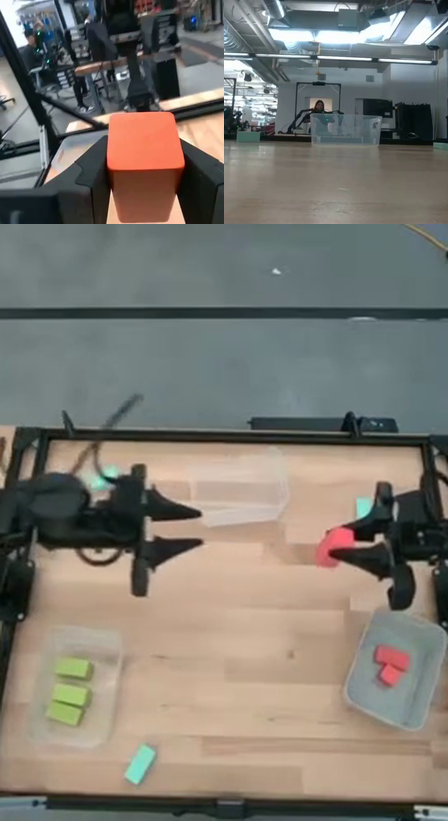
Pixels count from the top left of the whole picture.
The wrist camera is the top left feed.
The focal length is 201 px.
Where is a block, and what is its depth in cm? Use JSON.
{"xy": [145, 155], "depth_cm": 7.6}
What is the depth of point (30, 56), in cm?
221.6
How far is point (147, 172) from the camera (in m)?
0.073
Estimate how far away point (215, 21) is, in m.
5.567
